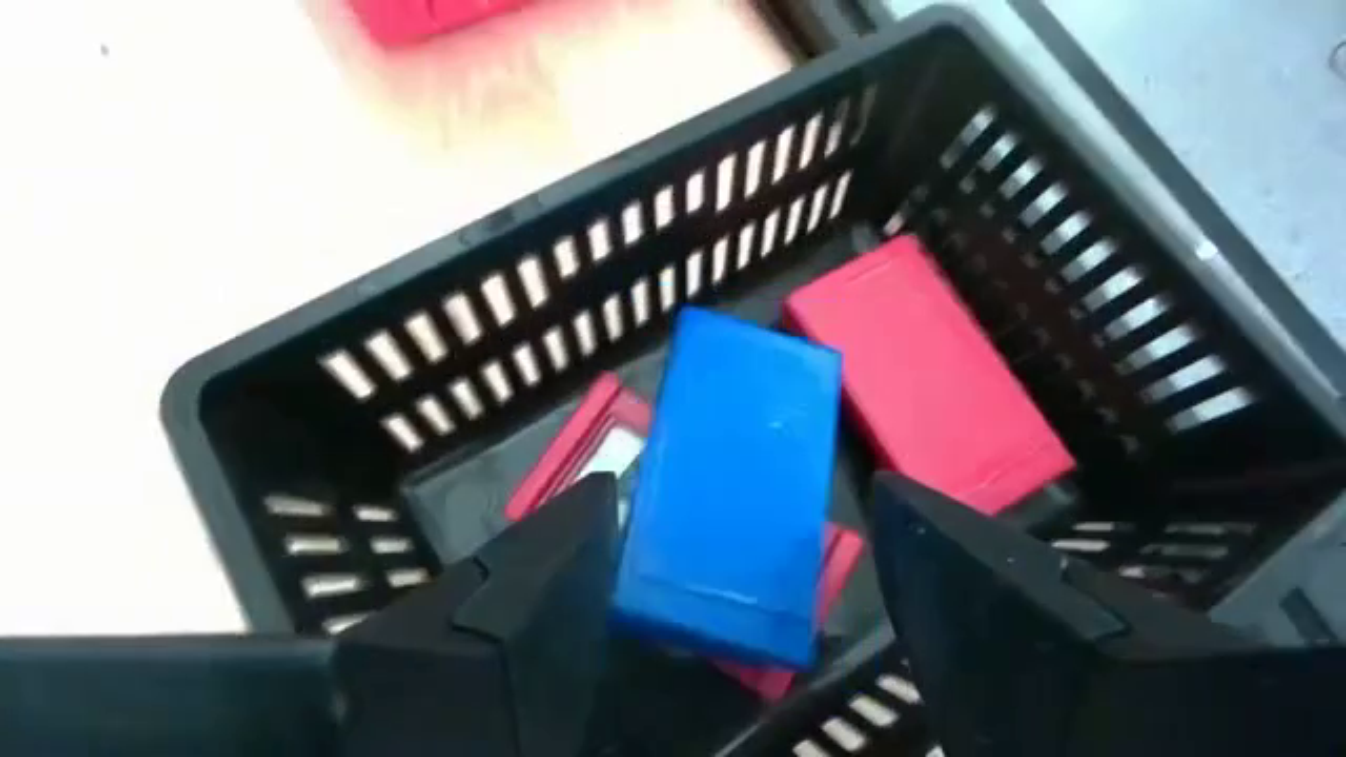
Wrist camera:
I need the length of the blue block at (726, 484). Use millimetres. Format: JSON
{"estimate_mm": 53}
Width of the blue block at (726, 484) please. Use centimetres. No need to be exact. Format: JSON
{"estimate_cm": 3}
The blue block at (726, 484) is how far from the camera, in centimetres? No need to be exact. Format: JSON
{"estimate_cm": 11}
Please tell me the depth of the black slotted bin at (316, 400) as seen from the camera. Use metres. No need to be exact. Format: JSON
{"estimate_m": 0.11}
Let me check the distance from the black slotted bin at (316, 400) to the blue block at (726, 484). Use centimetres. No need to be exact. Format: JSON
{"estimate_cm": 7}
